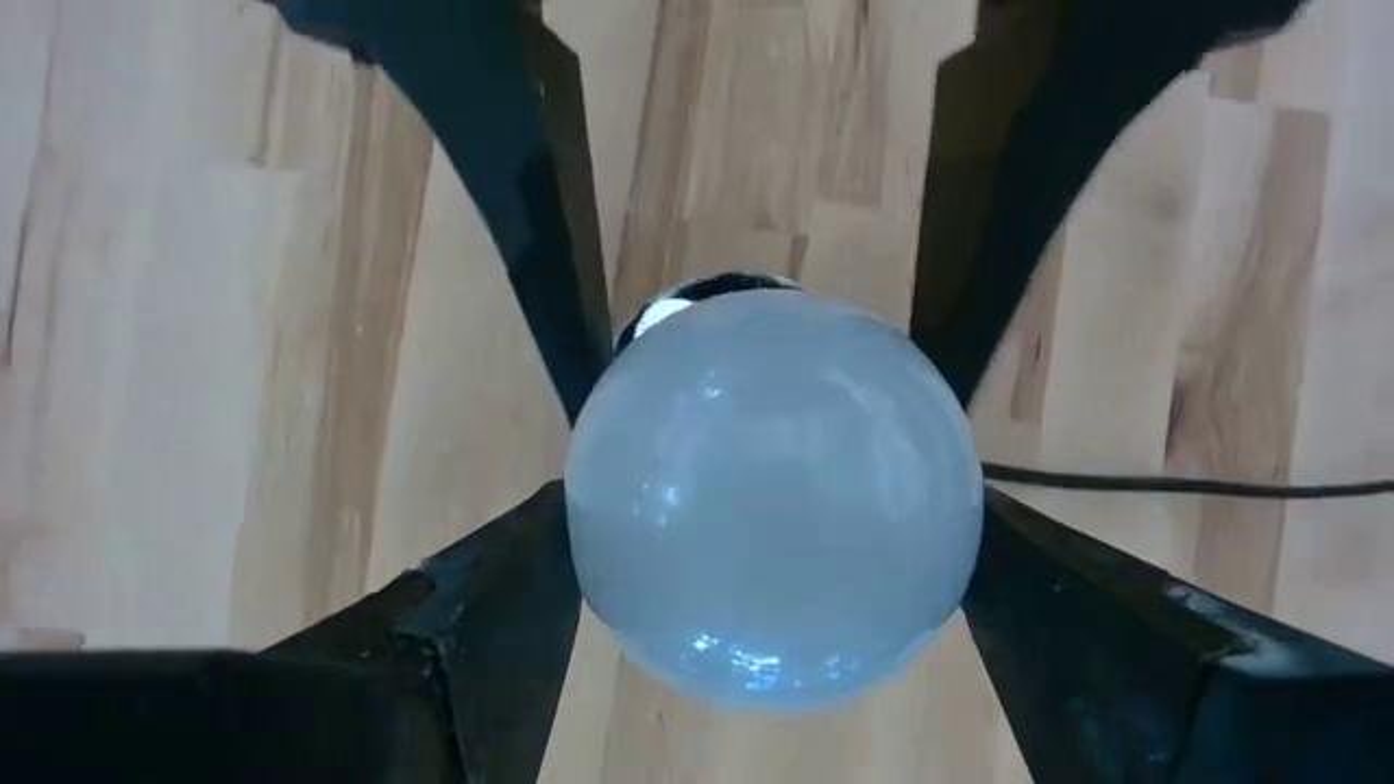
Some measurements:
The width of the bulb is 0.054 m.
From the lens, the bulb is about 0.085 m away.
